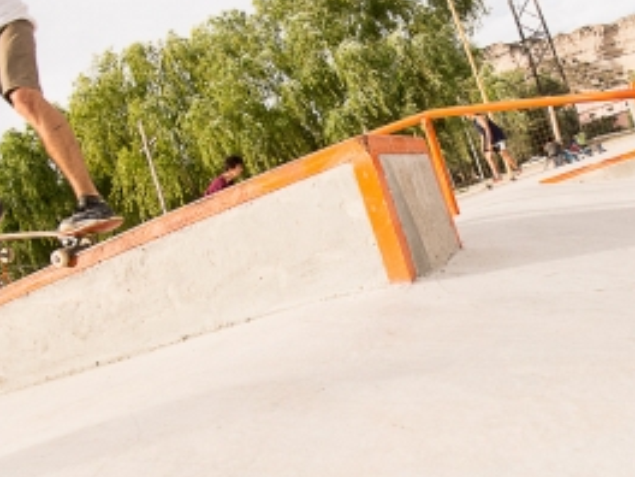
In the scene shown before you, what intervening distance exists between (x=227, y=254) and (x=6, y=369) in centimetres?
204

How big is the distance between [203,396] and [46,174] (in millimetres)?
32277

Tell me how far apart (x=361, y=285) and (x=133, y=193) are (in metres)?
29.0

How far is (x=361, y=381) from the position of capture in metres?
2.58

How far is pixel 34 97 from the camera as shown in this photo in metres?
3.99

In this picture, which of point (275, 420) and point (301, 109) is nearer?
point (275, 420)

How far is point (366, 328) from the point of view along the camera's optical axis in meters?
3.16

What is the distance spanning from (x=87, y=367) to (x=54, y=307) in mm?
489

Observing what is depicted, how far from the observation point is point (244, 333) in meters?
3.78

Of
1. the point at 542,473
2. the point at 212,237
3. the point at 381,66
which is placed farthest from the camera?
the point at 381,66

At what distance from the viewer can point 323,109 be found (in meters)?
30.7

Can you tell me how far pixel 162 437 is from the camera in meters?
2.52

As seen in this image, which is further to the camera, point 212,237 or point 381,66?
point 381,66

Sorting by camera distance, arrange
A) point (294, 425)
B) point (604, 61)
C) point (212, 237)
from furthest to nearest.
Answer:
1. point (604, 61)
2. point (212, 237)
3. point (294, 425)

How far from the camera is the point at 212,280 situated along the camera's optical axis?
168 inches

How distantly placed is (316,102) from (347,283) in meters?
27.5

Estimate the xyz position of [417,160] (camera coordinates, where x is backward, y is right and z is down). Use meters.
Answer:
(-4.32, 0.53, -0.41)

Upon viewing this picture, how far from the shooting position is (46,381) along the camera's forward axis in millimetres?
5001

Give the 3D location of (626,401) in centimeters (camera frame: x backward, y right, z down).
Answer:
(-205, 80, 42)

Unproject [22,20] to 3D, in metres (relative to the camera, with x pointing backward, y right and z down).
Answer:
(-4.07, -1.35, -1.02)

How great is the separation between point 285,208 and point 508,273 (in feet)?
3.65

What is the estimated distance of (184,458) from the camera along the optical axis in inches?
90.0

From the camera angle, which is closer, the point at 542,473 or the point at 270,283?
the point at 542,473
